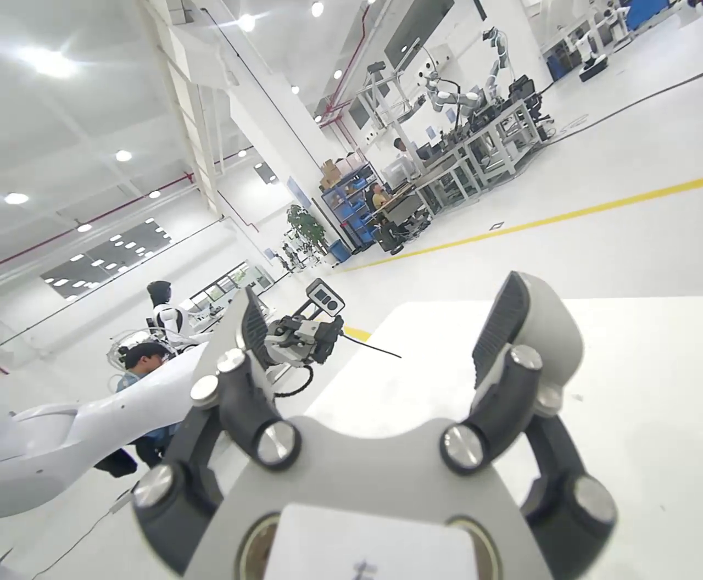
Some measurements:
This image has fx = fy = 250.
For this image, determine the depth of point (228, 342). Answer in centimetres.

around 8.6 centimetres

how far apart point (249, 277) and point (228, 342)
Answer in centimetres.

around 694.3 centimetres

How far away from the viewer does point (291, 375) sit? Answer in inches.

around 101.0 inches

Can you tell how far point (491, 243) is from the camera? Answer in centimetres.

around 231.3 centimetres

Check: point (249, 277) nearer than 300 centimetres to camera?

no

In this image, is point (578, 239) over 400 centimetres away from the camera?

no

